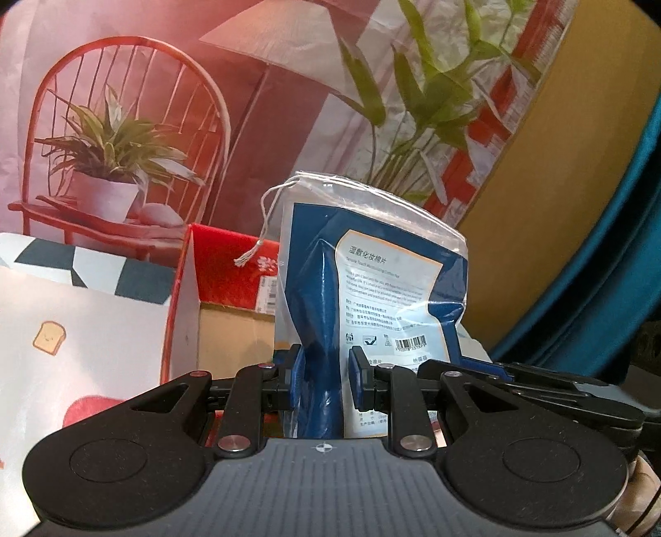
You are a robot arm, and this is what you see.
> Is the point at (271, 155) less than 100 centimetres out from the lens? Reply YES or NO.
YES.
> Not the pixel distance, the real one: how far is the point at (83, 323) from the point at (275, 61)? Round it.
Roughly 43 centimetres.
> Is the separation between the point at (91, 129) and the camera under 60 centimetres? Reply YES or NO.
YES.
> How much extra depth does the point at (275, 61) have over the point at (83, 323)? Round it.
Roughly 8 centimetres.
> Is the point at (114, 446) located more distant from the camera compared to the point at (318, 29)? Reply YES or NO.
NO.
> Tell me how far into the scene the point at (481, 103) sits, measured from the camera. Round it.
Roughly 45 centimetres.
